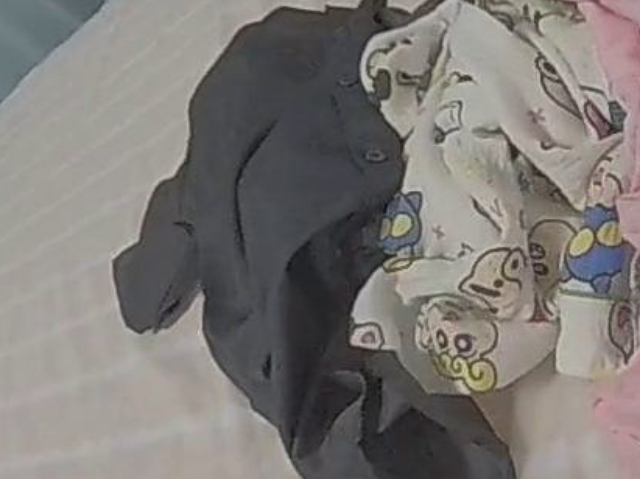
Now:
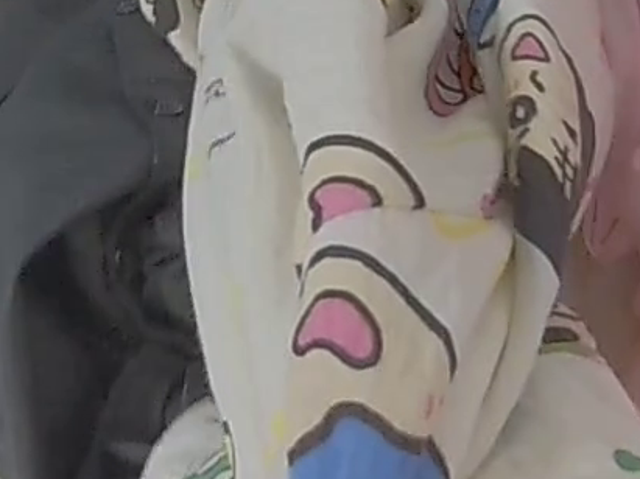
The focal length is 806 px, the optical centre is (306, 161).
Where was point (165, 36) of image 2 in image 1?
[378, 105]
